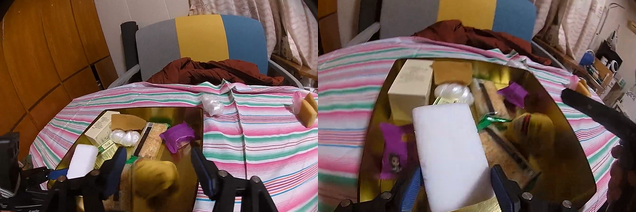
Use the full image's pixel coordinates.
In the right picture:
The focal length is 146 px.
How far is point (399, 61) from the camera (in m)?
0.217
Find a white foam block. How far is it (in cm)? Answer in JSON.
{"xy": [452, 156], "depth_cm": 11.8}
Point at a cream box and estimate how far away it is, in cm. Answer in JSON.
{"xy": [412, 83], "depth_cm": 17.8}
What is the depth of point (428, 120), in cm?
13.0
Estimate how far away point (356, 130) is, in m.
0.181
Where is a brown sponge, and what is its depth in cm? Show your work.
Position in the image: (452, 68)
Opposite edges: (432, 71), (472, 72)
Span in the image = sqrt((472 - 432)^2 + (72 - 71)^2) = 40 px
True span: about 6.0 cm
Depth = focal length * true span / span in the image = 146 * 6.0 / 40 = 21.9 cm
